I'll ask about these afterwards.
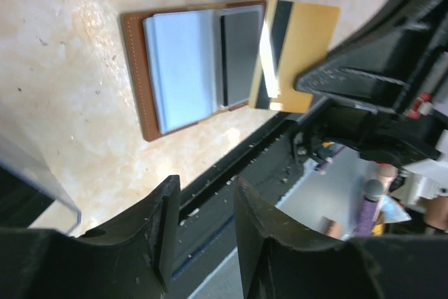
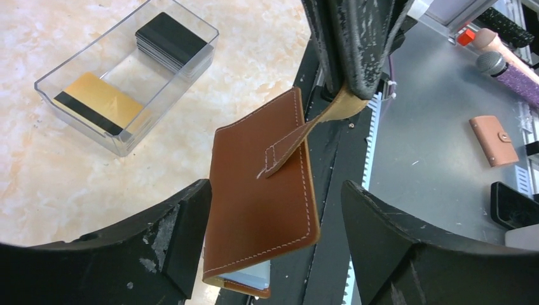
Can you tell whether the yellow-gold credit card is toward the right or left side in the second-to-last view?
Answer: right
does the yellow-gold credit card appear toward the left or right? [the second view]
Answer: left
